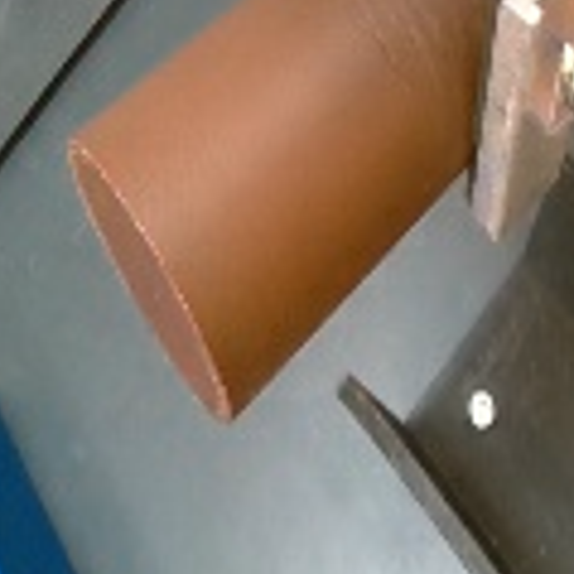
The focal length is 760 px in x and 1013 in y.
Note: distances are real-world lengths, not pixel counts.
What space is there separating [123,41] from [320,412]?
0.204 meters

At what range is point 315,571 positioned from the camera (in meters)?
0.315

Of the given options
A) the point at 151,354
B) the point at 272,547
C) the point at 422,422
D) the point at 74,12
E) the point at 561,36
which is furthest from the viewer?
the point at 74,12

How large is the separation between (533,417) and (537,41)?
0.197m

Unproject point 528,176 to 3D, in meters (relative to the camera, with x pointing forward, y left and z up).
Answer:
(0.132, -0.044, 0.015)

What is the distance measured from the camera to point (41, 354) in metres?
0.401

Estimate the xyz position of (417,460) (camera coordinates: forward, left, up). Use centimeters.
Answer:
(25.1, -4.4, -4.3)

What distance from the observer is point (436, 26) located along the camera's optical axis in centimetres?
12.8

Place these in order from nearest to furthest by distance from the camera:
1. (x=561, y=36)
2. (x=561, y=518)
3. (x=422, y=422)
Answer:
(x=561, y=36), (x=561, y=518), (x=422, y=422)

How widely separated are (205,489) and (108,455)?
5.4 cm

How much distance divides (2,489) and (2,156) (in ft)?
0.510

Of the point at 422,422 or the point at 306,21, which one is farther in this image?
the point at 422,422

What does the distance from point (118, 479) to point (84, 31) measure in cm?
19.0

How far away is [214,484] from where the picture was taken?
344 millimetres

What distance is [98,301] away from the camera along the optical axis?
394 millimetres

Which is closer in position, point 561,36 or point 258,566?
point 561,36

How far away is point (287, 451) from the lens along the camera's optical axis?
1.094 feet

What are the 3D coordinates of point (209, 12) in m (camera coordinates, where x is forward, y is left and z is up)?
(0.410, 0.041, 0.111)

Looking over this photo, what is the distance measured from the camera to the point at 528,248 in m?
0.298

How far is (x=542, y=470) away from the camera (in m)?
0.280

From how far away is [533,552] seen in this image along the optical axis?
275 mm

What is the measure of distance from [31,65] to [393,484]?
268 millimetres
